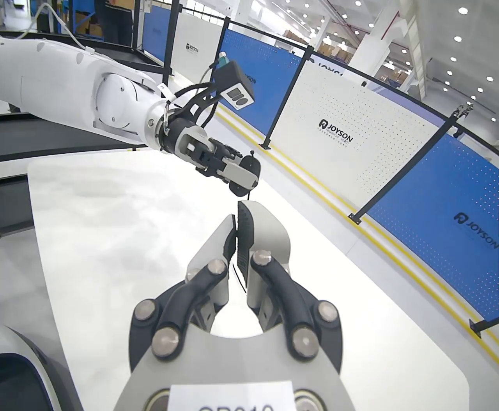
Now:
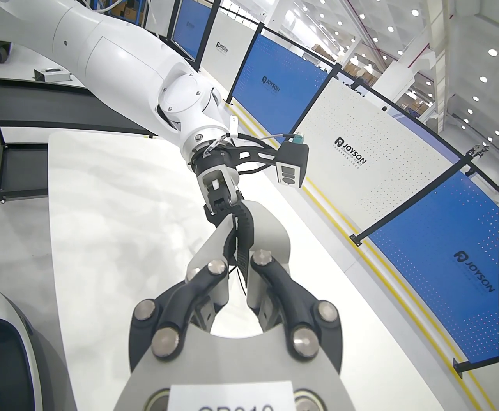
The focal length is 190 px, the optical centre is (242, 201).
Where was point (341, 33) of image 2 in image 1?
[309, 15]
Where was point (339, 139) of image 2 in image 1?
[322, 121]
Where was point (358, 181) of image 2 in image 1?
[349, 160]
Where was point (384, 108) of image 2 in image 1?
[364, 83]
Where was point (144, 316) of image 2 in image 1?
on the gripper
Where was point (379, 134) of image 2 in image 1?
[362, 110]
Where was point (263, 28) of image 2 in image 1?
[230, 23]
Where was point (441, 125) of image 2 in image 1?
[423, 91]
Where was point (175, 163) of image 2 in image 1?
[158, 172]
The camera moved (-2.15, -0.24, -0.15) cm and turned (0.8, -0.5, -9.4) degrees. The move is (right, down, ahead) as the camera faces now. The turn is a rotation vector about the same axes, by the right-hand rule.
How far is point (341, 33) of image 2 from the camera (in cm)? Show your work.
In image 1: (309, 15)
Lens distortion: too large to triangulate
Depth ≈ 471.6 cm
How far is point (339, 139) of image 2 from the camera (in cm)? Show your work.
In image 1: (322, 121)
Lens distortion: small
Without the rotation = (322, 121) rotated by (-0.8, 0.5, 9.4) degrees = (335, 138)
Parallax in x = 335 - 339 = -4 px, too small to triangulate
Depth ≈ 155.1 cm
